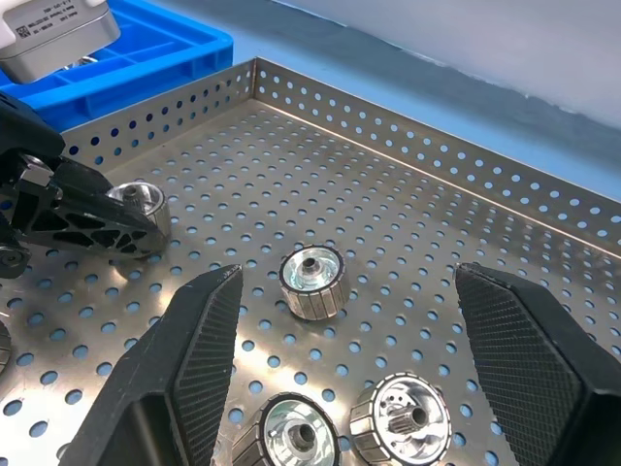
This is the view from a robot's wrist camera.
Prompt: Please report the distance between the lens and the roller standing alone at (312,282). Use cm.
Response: Approximately 20.3 cm

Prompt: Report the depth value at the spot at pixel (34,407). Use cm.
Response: Approximately 16.3 cm

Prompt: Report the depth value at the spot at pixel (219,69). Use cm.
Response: Approximately 35.4 cm

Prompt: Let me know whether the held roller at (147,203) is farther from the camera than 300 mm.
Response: No

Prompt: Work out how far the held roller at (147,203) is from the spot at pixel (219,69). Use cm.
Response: Approximately 18.4 cm

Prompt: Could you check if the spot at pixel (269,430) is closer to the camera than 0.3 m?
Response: Yes

